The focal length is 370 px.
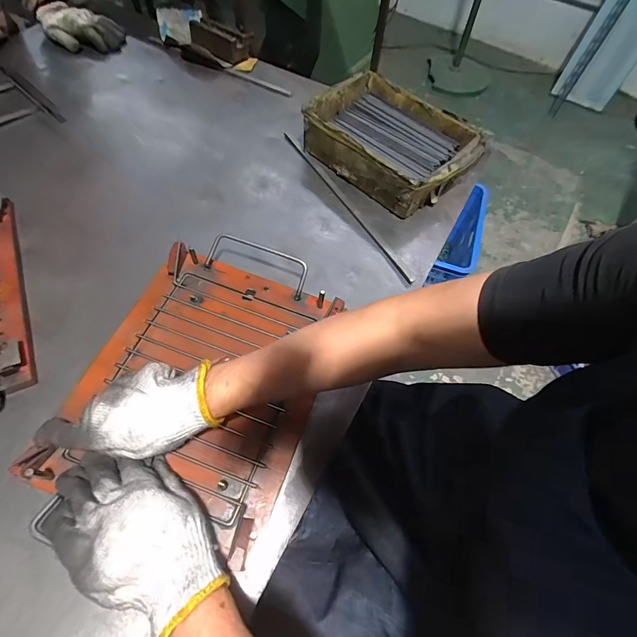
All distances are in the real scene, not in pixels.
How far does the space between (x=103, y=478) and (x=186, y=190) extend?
1.299 ft

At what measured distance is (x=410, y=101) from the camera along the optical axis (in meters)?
0.62

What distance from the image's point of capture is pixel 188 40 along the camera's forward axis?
0.79 meters

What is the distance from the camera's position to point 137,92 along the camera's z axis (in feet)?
2.21

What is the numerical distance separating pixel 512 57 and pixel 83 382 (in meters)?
2.34

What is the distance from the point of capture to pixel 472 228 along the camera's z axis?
1.34m

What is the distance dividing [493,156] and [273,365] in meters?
1.76

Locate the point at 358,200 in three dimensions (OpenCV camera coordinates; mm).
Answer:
(65, -189, 596)

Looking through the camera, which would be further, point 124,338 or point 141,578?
point 124,338

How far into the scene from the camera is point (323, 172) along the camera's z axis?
61.0cm

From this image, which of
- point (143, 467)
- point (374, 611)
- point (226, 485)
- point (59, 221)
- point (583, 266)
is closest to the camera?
point (583, 266)

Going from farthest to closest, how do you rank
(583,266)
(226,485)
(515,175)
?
(515,175) → (226,485) → (583,266)

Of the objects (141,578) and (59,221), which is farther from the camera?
(59,221)

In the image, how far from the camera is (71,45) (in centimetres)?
75.2

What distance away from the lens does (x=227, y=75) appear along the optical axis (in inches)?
28.54

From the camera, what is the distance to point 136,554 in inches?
11.18

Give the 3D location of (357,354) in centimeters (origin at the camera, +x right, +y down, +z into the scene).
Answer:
(3.5, 3.2, 33.2)

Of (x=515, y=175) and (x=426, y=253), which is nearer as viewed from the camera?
(x=426, y=253)

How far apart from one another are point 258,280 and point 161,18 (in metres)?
0.71

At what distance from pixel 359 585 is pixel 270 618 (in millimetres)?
109

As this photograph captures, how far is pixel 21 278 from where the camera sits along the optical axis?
468 millimetres

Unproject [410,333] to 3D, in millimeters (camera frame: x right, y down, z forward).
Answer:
(79, 13, 317)

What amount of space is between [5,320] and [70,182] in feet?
0.77
